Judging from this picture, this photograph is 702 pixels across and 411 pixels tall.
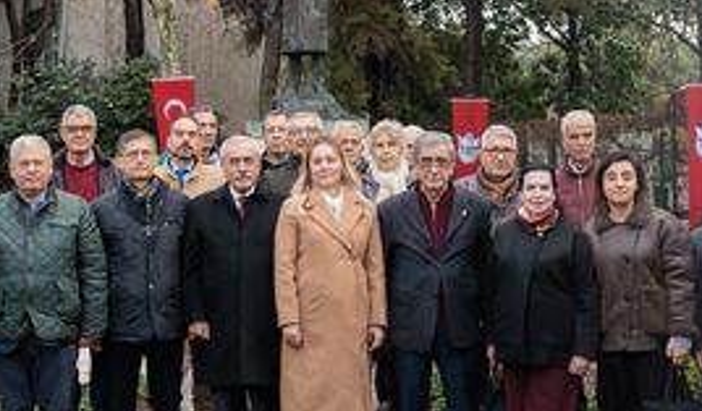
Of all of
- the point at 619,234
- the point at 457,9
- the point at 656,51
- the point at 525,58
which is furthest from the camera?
the point at 656,51

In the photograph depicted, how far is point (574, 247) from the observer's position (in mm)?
5946

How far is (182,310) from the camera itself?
20.2 feet

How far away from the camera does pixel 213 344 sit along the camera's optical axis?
617 centimetres

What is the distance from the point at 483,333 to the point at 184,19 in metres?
18.4

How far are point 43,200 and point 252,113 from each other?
18.9 meters

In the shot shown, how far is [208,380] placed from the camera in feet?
20.4

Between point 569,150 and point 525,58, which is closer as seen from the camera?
point 569,150

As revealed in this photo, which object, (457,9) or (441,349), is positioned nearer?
(441,349)

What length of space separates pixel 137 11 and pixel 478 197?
52.2 feet

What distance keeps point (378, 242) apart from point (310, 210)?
15.6 inches

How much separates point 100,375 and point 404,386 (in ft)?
5.45

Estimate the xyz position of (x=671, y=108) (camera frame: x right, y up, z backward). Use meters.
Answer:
(3.57, 1.08, -13.62)

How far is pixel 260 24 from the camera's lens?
1929cm

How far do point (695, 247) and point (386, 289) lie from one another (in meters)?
1.54

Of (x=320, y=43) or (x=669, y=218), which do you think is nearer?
(x=669, y=218)

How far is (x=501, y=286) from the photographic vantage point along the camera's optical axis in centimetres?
600

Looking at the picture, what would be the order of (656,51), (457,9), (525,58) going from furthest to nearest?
(656,51) → (525,58) → (457,9)

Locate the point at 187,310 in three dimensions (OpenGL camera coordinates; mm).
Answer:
(-841, -538, -6160)

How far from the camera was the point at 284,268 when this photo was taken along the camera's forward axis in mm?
6022

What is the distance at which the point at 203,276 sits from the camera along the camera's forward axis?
619cm

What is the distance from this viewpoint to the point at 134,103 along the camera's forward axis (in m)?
15.8

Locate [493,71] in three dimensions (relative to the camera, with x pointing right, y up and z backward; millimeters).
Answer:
(2943, 2757, -25152)
